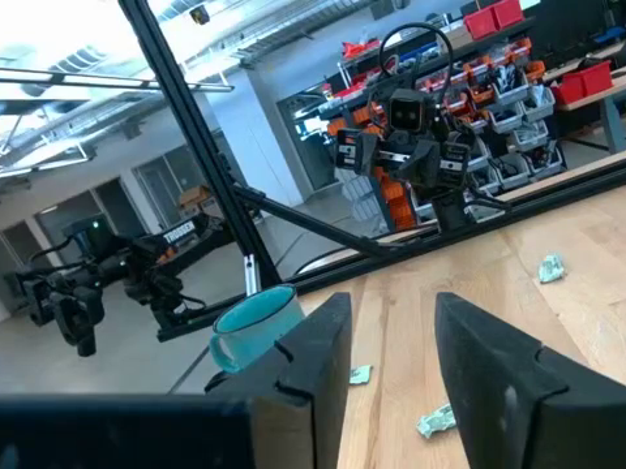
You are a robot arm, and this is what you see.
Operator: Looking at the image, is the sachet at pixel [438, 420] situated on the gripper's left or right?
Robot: right
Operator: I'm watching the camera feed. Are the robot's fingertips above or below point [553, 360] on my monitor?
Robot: above
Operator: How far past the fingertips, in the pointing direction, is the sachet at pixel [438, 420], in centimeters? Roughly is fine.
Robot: roughly 18 cm
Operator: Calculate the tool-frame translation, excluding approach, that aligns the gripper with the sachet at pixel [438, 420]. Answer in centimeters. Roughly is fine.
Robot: right: 6 cm, down: 21 cm
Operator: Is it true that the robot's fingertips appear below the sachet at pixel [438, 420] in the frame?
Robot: no
